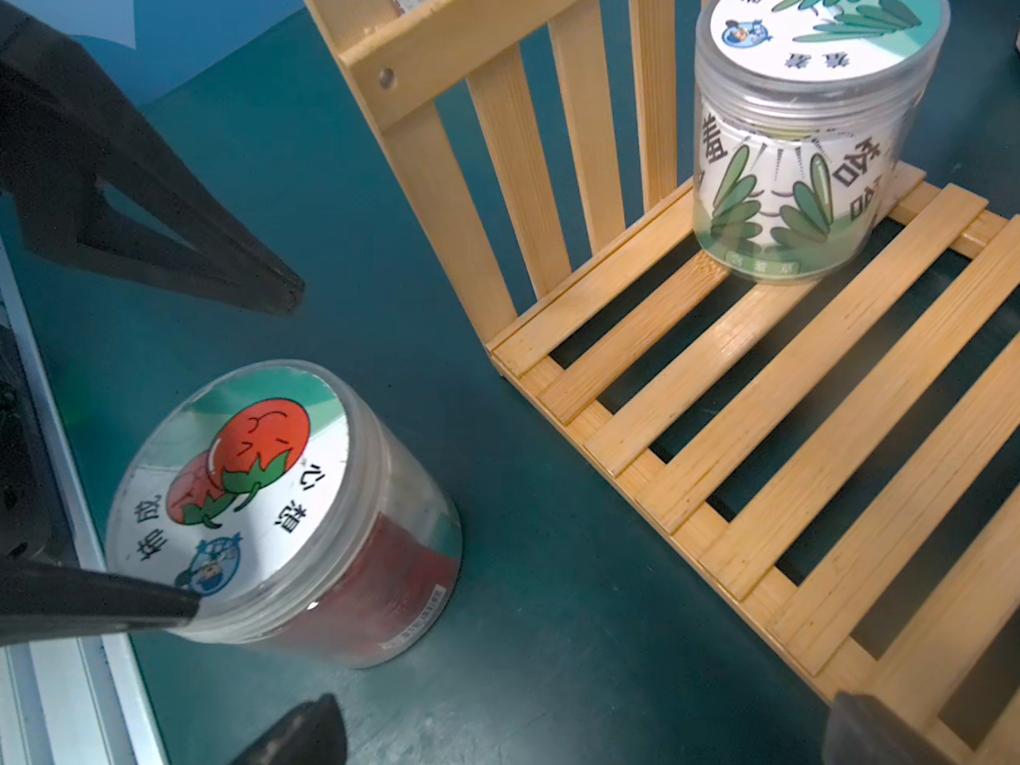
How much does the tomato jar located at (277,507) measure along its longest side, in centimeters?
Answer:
Best guess, 10.8 cm.
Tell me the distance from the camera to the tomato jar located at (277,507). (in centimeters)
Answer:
Close to 14.8 cm.
